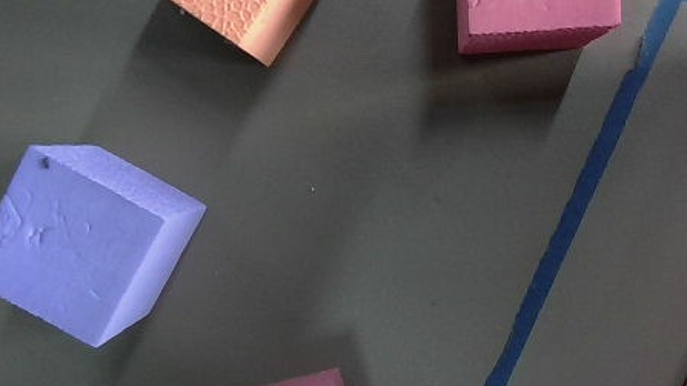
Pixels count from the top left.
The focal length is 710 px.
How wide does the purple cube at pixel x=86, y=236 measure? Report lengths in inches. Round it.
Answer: Somewhere near 3 in.
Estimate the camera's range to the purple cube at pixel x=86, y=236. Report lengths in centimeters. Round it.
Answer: Approximately 28 cm.
